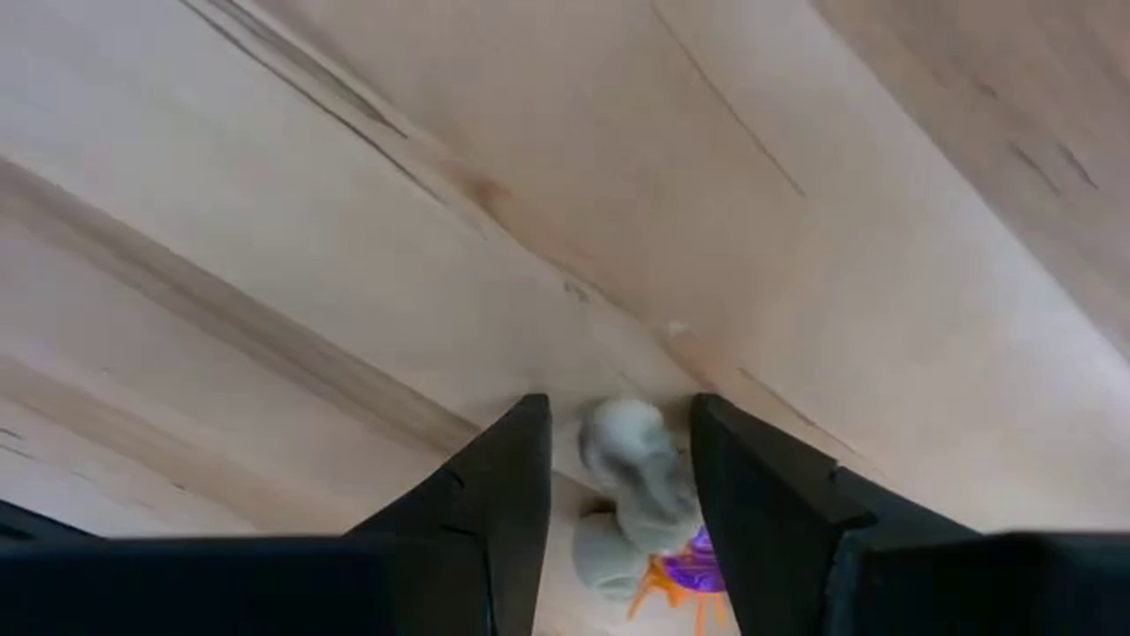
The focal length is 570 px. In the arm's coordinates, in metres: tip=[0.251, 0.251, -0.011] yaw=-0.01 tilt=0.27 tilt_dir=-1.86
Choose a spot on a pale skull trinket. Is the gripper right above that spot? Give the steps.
Pale skull trinket: pixel (631, 463)
Spot straight below the gripper: (629, 416)
Gap right in the image ~ 0.000 m
Gap up in the image ~ -0.007 m
Image right, in the arm's axes = (cos(yaw), sin(yaw)) = (cos(-0.01), sin(-0.01)) = (1.000, -0.010)
Image up, in the arm's axes = (-sin(yaw), cos(yaw)) = (0.010, 1.000)
Move = gap right * image right + gap up * image up = 0.000 * (1.000, -0.010) + (-0.007) * (0.010, 1.000) = (0.000, -0.007) m
Goal = tip + move = (0.251, 0.251) + (0.000, -0.007) = (0.251, 0.244) m
Distance to move = sqrt(0.000**2 + (-0.007)**2) = 0.007 m
Lined up (within 0.02 m)? 0.007 < 0.02, so yes
